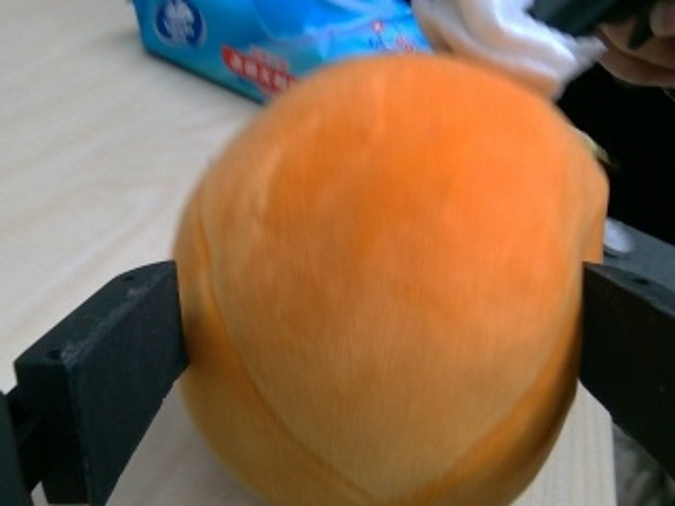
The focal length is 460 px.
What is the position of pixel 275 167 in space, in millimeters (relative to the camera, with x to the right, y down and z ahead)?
(-11, -16, 84)

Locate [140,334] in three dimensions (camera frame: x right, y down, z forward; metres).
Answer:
(-0.032, 0.013, 0.074)

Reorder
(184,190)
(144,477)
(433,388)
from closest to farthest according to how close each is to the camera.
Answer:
(433,388), (144,477), (184,190)

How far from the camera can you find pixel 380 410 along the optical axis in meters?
0.075

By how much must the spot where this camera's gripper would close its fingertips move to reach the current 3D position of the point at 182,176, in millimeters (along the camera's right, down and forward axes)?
(-87, -47, 117)

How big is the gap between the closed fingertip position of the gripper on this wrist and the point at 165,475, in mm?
89

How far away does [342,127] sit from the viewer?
0.084 metres

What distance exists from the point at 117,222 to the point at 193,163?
0.057 m

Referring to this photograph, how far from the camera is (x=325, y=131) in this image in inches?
3.32

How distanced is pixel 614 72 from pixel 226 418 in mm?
229

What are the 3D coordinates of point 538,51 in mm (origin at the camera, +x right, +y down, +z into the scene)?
(52, -52, 118)

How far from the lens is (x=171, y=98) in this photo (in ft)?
0.907

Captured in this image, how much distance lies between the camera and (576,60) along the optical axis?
11.9 centimetres

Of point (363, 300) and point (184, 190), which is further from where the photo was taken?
point (184, 190)

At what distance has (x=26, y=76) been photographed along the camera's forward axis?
0.252m

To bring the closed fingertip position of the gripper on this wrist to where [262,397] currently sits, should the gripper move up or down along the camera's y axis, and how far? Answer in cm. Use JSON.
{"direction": "down", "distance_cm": 1.8}

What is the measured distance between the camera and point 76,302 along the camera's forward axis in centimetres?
16.8

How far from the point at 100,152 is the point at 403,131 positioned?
0.197 m

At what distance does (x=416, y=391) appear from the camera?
0.075m

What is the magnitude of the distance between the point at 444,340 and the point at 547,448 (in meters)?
0.034

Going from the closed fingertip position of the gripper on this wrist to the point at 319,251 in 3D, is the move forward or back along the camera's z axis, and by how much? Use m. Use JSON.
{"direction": "back", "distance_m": 0.036}

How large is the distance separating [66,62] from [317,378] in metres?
0.286

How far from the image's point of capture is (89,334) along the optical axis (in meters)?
0.063

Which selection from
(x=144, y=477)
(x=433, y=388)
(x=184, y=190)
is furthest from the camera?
(x=184, y=190)

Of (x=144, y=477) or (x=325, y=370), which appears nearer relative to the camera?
(x=325, y=370)
